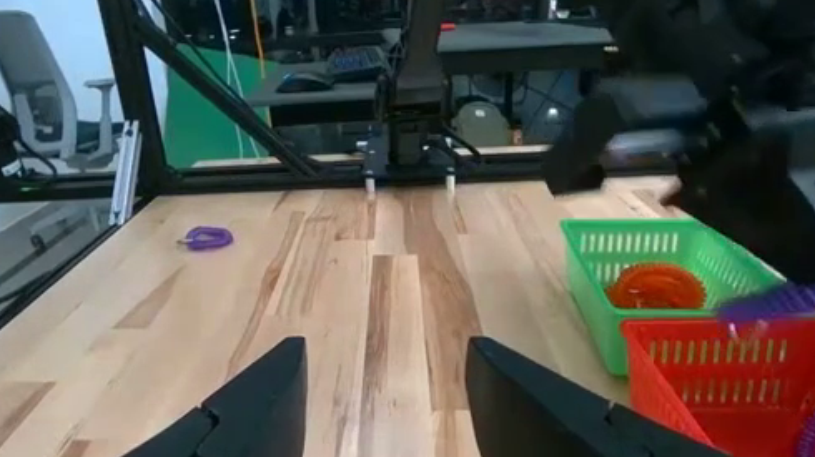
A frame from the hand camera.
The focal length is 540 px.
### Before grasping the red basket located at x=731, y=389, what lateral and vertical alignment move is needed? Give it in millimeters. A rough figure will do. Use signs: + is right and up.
(219, -122)

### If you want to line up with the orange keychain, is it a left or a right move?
right

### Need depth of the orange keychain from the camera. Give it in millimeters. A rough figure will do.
390

